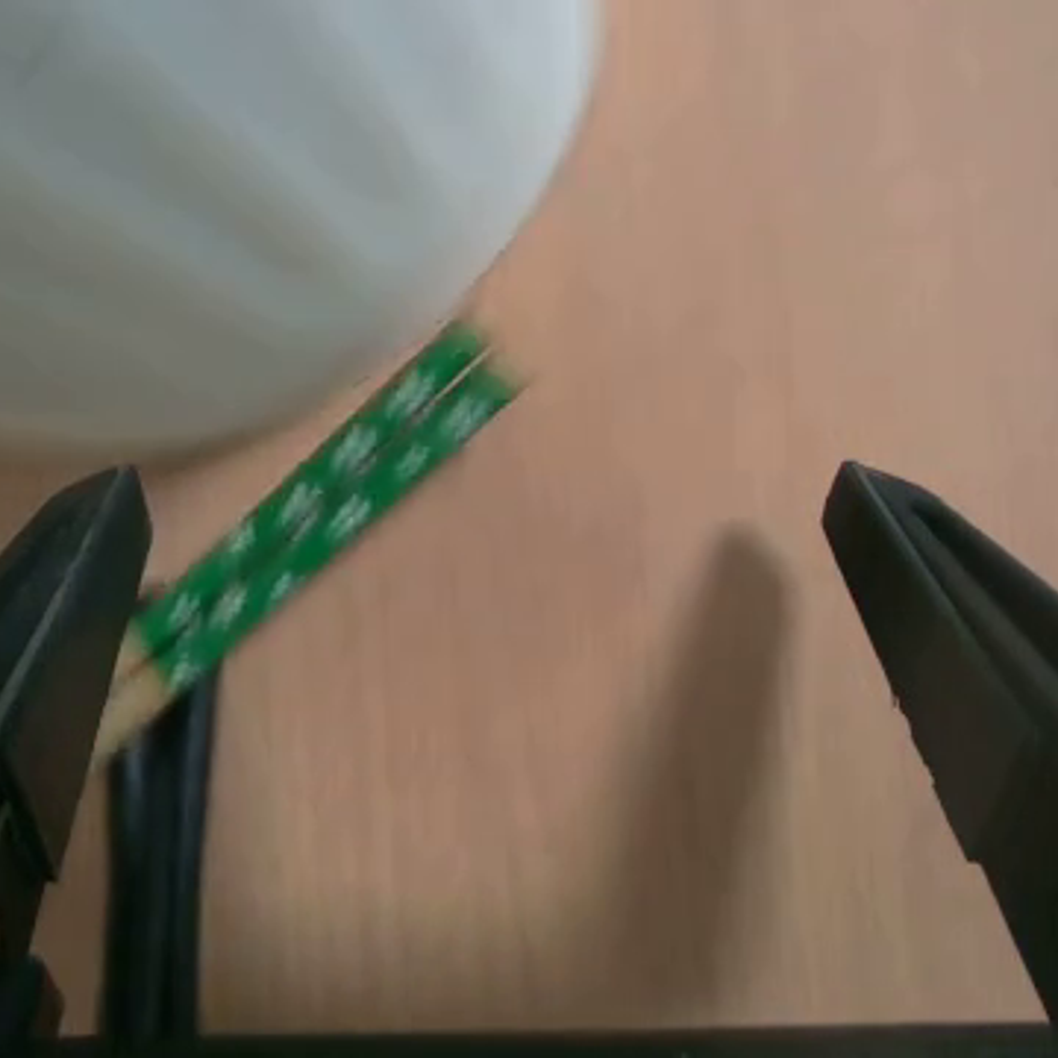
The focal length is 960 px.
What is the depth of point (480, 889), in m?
0.153
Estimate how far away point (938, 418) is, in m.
0.143
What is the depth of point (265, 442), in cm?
16.2
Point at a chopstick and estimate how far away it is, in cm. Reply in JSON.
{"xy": [321, 515], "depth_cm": 15.3}
